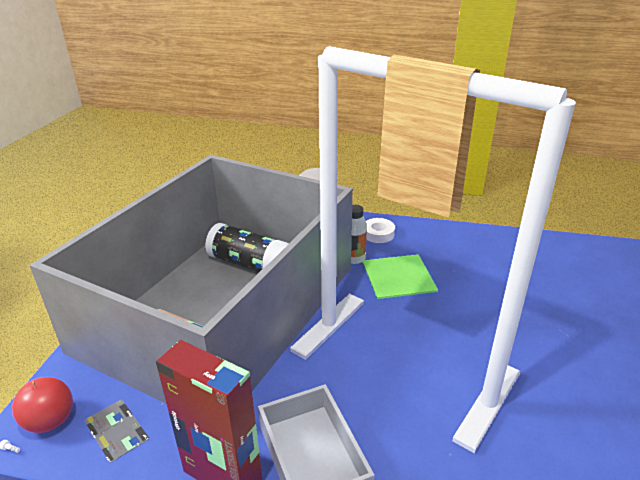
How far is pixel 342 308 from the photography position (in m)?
0.90

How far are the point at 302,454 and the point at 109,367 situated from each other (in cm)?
31.1

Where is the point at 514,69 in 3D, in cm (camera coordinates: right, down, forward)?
(107.1, -93.9, 297.4)

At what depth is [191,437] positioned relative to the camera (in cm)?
60.3

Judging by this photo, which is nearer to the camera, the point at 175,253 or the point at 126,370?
the point at 126,370

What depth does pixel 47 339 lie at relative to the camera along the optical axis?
191.1 centimetres

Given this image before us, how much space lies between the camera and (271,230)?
3.411 ft

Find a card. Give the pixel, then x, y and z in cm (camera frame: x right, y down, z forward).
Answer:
(116,430), at (-26.9, 25.2, 71.5)

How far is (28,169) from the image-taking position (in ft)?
10.01

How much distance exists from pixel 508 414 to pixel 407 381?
0.14m

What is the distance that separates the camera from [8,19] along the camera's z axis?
3.21m

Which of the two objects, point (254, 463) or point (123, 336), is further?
point (123, 336)

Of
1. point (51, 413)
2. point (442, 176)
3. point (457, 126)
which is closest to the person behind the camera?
point (457, 126)

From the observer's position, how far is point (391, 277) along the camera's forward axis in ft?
3.21

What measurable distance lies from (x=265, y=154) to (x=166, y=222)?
7.477 feet

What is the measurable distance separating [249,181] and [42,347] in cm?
130.2

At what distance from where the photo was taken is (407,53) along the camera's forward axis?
308.7cm

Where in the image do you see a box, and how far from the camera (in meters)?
(210, 414), 0.552 meters

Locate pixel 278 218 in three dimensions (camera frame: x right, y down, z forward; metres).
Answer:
(-0.078, -0.040, 1.015)
